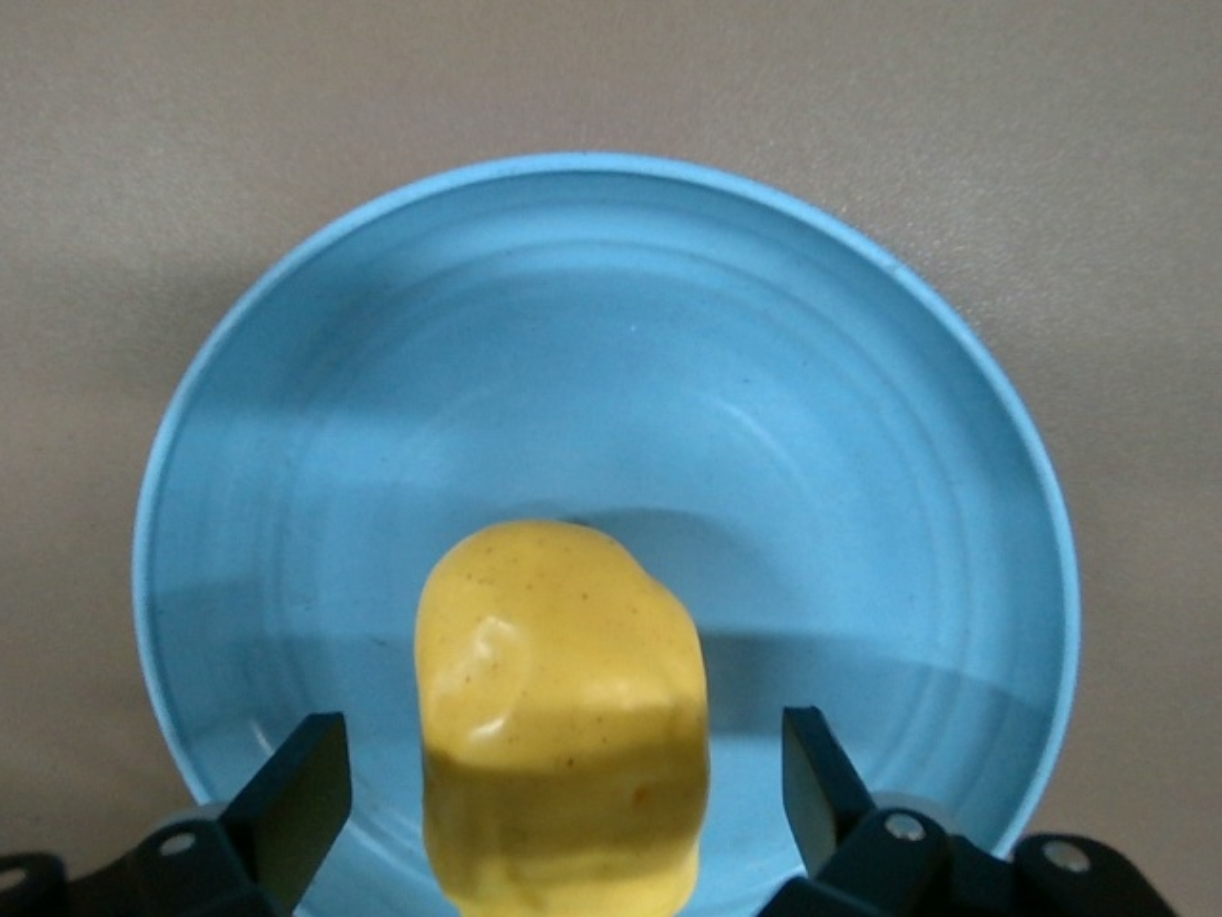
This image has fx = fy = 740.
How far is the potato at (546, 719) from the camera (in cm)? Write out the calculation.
Actual size ≈ 5.3 cm
Edge pixels: (421, 719), (707, 719)
Size in pixels = 707 − 421 = 286 px
Distance = focal length × actual size / size in pixels = 740 × 5.3 / 286 = 13.7 cm
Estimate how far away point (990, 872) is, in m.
0.102
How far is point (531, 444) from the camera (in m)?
0.164
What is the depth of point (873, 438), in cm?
15.2
